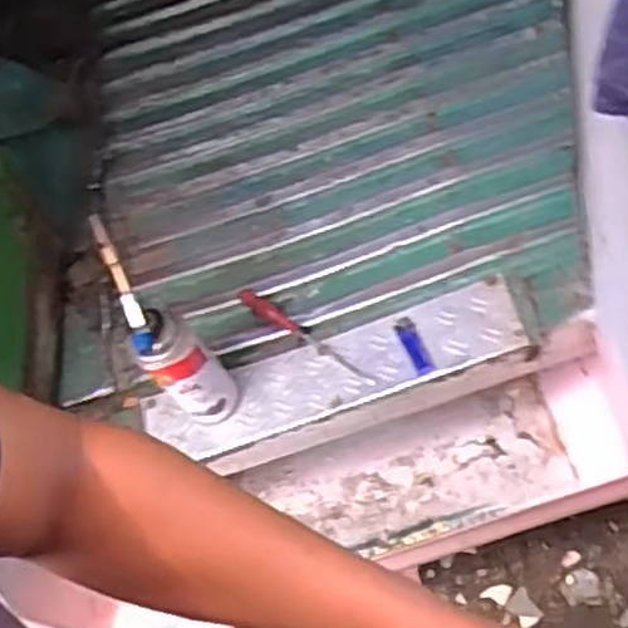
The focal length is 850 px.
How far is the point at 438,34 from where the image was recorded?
1.229m

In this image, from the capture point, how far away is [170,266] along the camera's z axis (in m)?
1.148

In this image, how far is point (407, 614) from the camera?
17.25 inches

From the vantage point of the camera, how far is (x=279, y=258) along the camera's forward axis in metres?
1.118

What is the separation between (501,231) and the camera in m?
1.036

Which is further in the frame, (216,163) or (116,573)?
(216,163)

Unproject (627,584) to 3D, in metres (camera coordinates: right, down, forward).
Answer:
(0.484, 0.418, 1.246)

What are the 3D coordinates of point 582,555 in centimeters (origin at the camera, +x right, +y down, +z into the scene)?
(42.2, 38.1, 128.1)

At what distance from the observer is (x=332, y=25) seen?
4.266 feet

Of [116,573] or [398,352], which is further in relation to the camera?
[398,352]

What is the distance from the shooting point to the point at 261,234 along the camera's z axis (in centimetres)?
114.0

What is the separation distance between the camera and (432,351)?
980 mm

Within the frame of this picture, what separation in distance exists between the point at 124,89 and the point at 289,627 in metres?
1.090

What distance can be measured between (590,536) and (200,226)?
76.0cm

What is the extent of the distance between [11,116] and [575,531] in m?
1.038

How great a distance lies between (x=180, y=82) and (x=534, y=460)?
0.783 meters

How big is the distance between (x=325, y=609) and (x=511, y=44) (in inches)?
37.65

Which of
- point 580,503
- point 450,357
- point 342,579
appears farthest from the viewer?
point 580,503

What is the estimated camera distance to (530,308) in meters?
0.947

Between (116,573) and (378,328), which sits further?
(378,328)

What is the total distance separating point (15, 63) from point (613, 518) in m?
1.150

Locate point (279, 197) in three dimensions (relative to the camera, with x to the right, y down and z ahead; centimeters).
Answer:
(-4.2, -15.4, 115.6)

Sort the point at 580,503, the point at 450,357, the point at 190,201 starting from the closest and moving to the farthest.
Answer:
the point at 450,357 < the point at 580,503 < the point at 190,201
